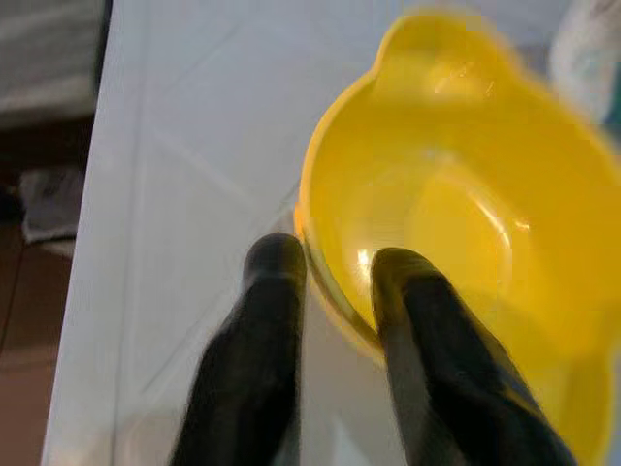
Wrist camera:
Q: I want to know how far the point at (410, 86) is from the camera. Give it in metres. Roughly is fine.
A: 0.15
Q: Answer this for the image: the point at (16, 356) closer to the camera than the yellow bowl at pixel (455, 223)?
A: No
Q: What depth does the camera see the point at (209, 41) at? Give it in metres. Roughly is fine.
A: 0.26
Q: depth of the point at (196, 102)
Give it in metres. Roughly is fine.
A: 0.24
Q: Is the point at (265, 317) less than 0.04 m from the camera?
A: No
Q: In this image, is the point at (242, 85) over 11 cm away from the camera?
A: Yes
